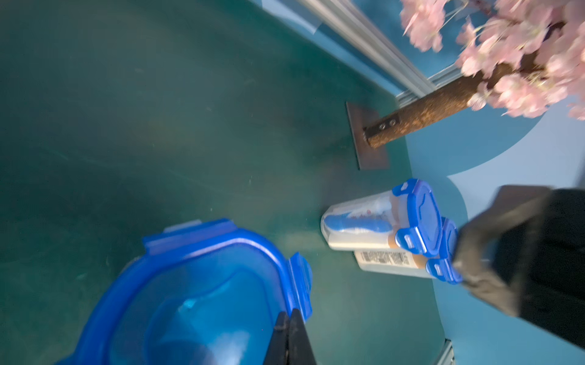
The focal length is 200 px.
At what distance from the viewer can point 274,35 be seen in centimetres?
32.2

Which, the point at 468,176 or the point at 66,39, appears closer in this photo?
the point at 66,39

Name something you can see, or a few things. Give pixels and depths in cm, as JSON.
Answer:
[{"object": "toiletry kits", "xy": [358, 225], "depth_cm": 28.2}]

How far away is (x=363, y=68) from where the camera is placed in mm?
475

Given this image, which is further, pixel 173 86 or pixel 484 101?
pixel 484 101

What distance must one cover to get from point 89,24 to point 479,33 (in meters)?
0.458

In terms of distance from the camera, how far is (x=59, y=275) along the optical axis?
15.0 centimetres

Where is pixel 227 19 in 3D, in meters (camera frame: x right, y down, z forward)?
(-0.080, -0.220, 0.270)

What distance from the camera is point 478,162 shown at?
1.752 ft

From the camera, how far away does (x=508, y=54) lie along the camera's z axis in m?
0.259

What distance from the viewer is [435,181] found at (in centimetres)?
60.1

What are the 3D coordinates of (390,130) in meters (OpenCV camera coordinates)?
(0.210, -0.127, 0.417)

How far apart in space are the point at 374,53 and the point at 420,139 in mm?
350

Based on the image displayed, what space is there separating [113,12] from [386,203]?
343 mm

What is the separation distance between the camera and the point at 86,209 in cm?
16.3

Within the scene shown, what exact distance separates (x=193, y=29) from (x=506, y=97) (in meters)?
0.419

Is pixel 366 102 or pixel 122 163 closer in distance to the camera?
pixel 122 163

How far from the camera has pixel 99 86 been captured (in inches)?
7.03
